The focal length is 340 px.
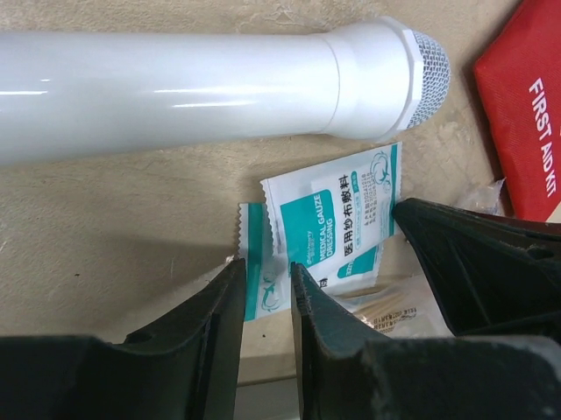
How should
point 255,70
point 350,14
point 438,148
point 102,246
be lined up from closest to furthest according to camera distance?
point 255,70, point 102,246, point 350,14, point 438,148

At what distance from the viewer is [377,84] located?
4.74 inches

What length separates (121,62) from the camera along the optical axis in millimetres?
87

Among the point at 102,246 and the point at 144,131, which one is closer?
the point at 144,131

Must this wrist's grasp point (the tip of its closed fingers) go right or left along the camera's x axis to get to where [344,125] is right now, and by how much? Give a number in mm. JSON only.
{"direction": "right", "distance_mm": 30}

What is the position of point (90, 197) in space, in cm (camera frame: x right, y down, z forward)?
(-6.8, -0.5, 11.9)

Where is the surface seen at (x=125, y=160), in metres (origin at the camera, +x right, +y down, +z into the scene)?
(-0.058, -0.019, 0.122)

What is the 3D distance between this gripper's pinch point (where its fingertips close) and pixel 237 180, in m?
0.04

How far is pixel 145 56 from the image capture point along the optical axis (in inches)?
3.54

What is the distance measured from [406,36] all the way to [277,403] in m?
0.20

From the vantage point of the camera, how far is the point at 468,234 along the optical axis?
0.566ft

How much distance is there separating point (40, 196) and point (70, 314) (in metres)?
0.04

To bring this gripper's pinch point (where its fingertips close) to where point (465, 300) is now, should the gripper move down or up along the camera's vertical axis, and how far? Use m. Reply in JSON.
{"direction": "down", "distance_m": 0.023}

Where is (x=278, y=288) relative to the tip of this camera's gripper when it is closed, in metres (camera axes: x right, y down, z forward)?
(0.004, 0.013, 0.023)

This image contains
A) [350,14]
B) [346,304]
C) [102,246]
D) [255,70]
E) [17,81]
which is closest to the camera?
[17,81]

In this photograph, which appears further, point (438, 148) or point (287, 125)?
point (438, 148)

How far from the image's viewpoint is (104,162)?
0.12 m

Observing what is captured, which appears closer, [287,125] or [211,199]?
[287,125]

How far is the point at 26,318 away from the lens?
0.384 feet

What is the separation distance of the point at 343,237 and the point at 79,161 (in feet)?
0.41

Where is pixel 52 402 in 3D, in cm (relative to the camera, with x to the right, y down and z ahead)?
(-2.1, 1.7, 3.0)

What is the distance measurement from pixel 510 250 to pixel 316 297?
10.9cm

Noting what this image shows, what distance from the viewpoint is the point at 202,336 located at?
0.246 ft

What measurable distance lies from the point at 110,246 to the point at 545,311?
182mm

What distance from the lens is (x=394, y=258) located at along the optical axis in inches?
8.92

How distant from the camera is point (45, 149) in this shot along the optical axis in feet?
0.29

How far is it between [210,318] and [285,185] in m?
0.09
